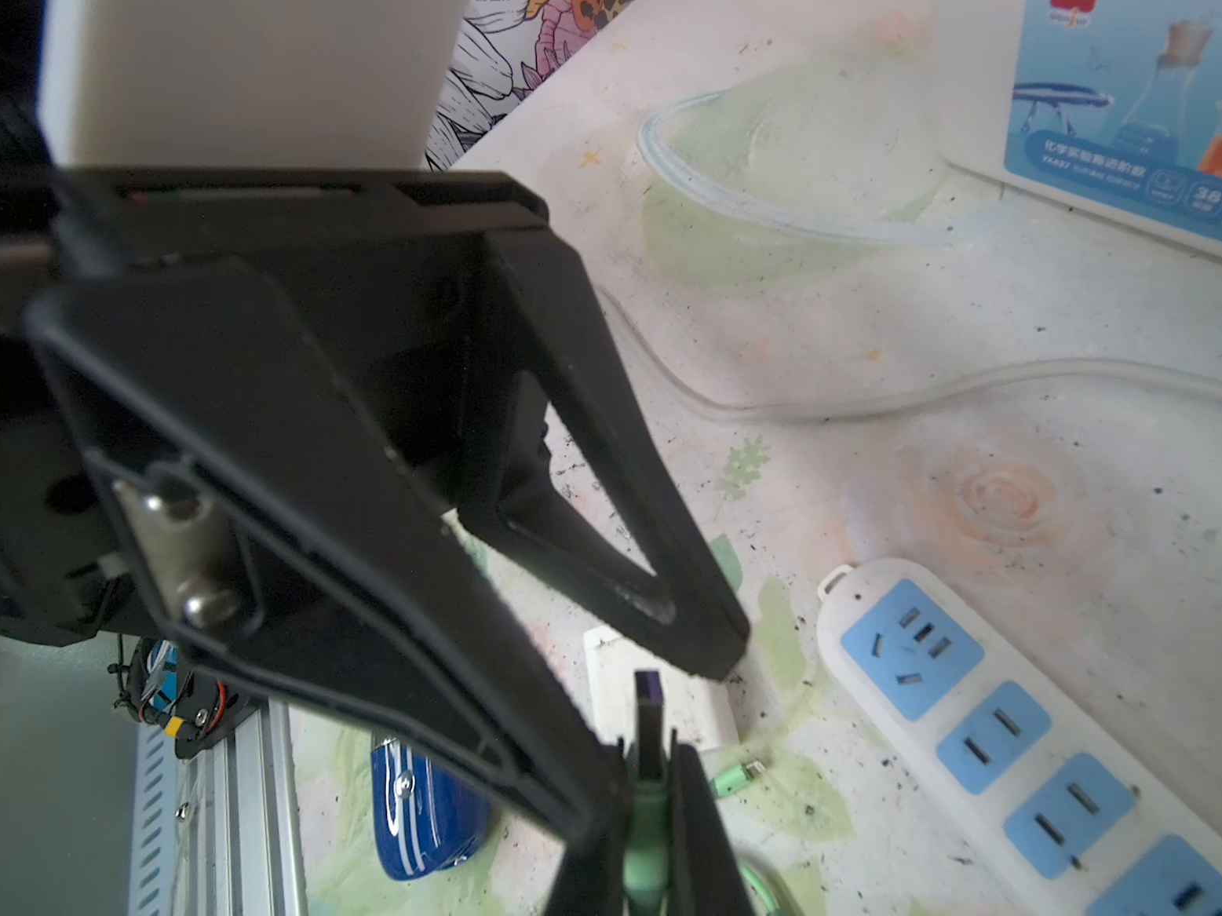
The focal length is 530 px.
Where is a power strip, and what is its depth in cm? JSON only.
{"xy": [1094, 845], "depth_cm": 15.3}
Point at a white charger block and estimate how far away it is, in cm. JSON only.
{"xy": [696, 705], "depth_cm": 21.0}
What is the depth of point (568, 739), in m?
0.07
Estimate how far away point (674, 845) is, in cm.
6.9
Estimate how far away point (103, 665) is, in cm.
42.3
